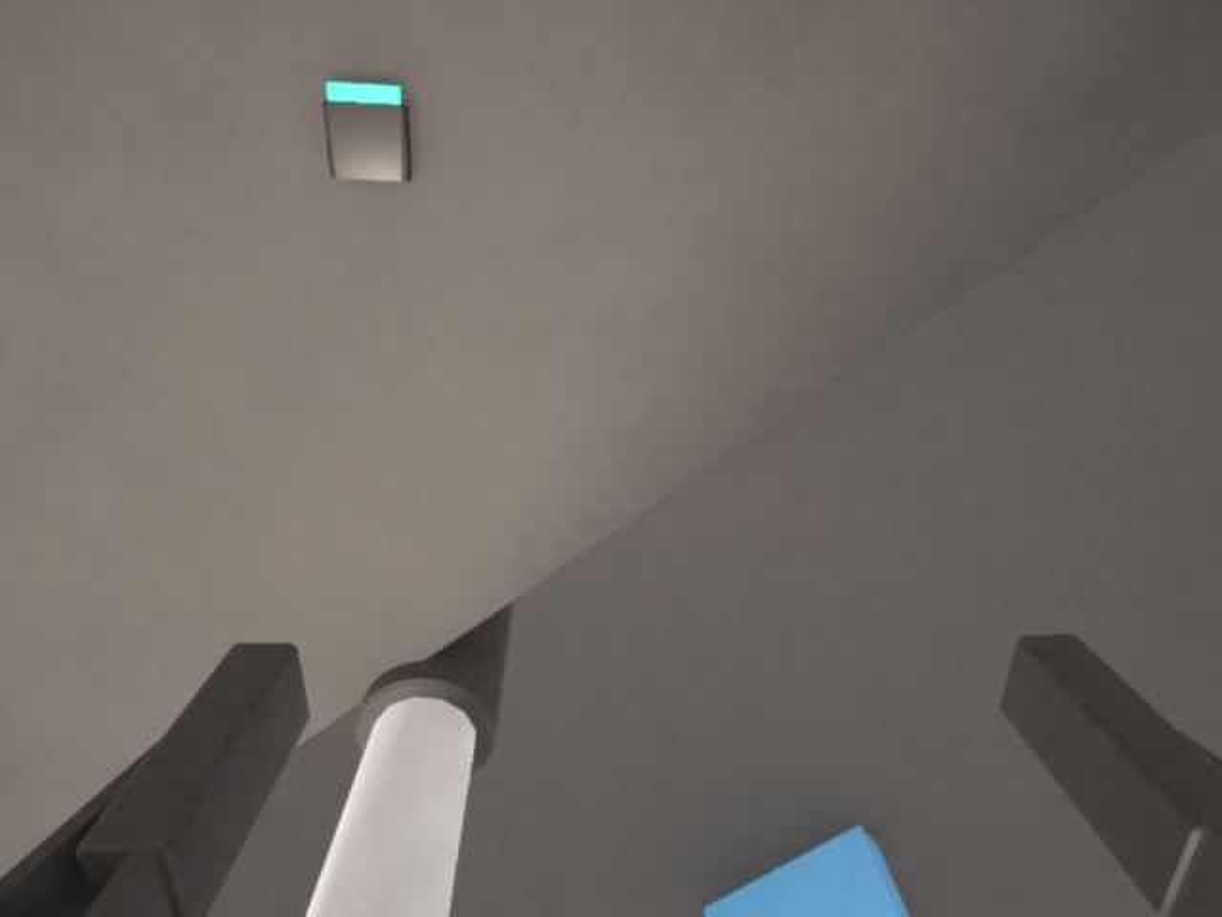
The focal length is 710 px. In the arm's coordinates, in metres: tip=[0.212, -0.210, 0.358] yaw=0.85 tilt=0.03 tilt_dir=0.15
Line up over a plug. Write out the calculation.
Plug: at (367, 132)
Where the gripper would land: (596, 303)
Offset right in the image ≈ -0.107 m
Offset up in the image ≈ 0.081 m
Image right, in the arm's axes = (cos(yaw), sin(yaw)) = (cos(0.85), sin(0.85)) = (0.660, 0.751)
Image up, in the arm's axes = (-sin(yaw), cos(yaw)) = (-0.751, 0.660)
Move = offset right · image right + offset up · image up = -0.107 · (0.660, 0.751) + 0.081 · (-0.751, 0.660) = (-0.131, -0.027) m
New position = tip + move = (0.212, -0.210) + (-0.131, -0.027) = (0.081, -0.237) m
Distance to move = √((-0.131)² + (-0.027)²) = 0.134 m
Lined up before moving (within 0.02 m)? 0.134 ≥ 0.02, so no
